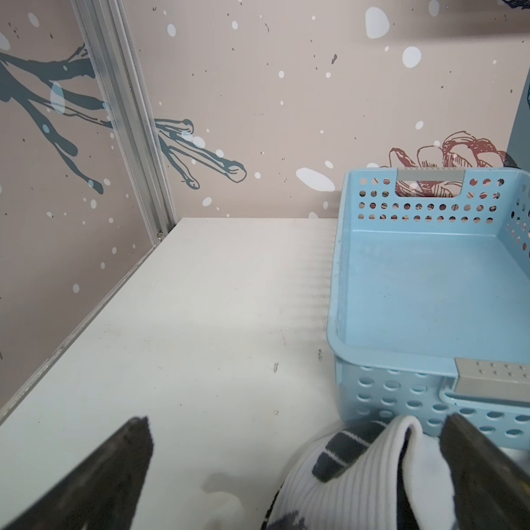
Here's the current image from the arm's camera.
[request] Distance of the white sock at (356, 468) from the lens? In cm, please.
[reply] 14
[request] how far left right up down to get on the white sock at (356, 468)
In cm, please.
[reply] 3 right, 6 down
